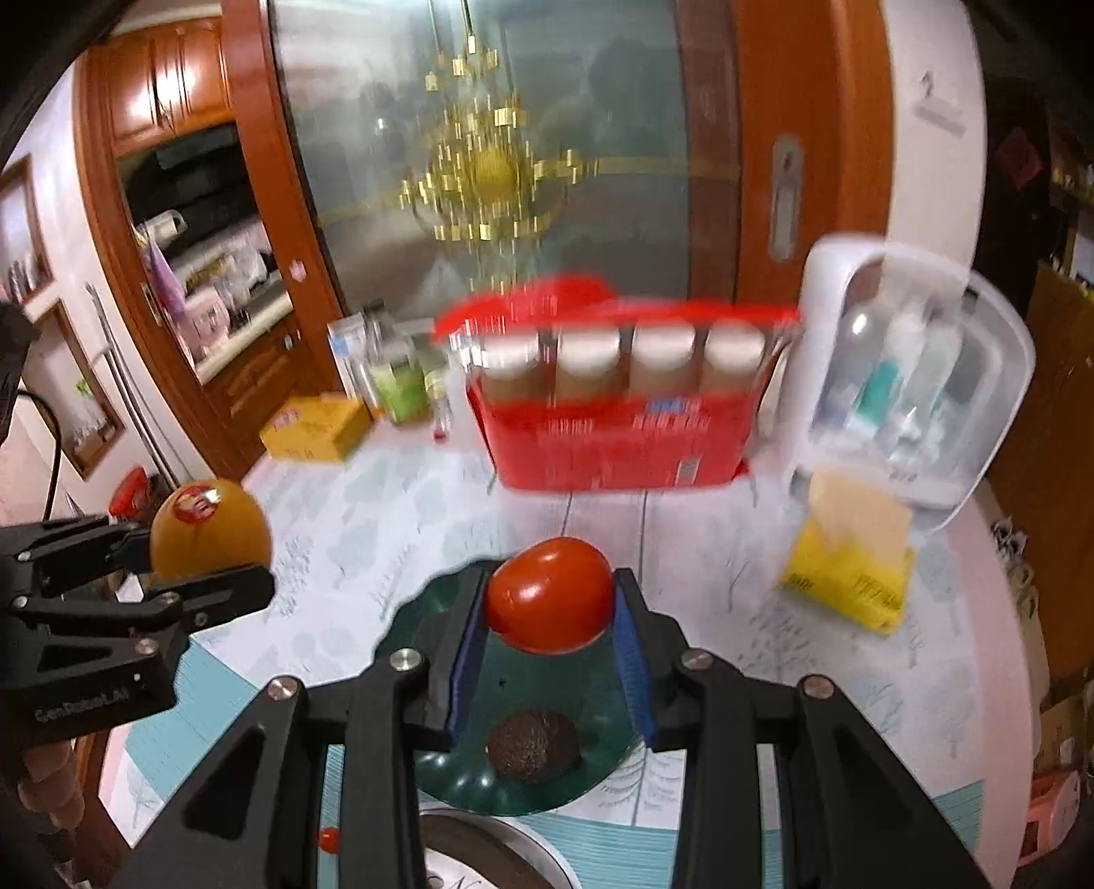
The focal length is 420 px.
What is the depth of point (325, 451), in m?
0.560
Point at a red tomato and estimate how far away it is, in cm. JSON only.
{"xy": [551, 593], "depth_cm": 10.6}
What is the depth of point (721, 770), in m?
0.048
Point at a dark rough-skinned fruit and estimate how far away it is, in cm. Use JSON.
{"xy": [534, 744], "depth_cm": 24.1}
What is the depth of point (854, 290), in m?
0.277
